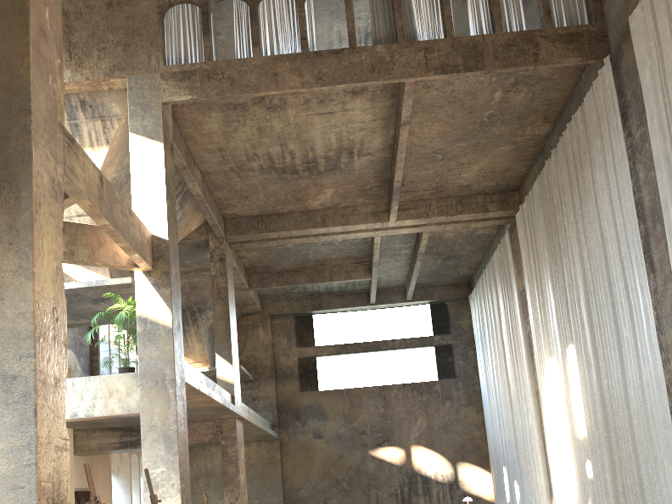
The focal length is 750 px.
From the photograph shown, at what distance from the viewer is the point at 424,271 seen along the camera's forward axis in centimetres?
2757

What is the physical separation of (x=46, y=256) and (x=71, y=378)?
745 cm

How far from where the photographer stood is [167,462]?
38.7 feet

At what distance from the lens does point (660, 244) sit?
39.2ft

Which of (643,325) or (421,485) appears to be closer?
(643,325)

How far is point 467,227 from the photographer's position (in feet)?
71.3

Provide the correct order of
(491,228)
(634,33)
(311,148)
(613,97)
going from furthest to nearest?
(491,228) → (311,148) → (613,97) → (634,33)

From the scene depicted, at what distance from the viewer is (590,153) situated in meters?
14.6

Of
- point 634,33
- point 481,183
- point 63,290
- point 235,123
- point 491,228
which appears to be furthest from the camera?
point 491,228

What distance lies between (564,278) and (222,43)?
1091cm

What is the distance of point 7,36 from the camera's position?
624 centimetres

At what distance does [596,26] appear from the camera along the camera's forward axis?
45.8 ft

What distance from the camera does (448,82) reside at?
15.2 metres

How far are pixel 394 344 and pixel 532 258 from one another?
36.1 feet

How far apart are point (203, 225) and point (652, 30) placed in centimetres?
1272

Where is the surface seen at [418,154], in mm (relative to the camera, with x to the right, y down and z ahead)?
(1951, -2275, 18098)

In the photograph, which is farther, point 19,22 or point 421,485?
point 421,485

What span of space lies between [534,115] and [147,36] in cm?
821

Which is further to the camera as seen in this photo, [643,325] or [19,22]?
[643,325]

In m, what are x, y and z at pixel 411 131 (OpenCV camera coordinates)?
(1.67, -2.62, 16.95)

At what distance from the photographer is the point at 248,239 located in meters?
21.1

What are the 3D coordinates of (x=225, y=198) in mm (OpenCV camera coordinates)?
(-2850, -1360, 19559)

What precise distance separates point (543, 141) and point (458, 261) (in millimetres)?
9246
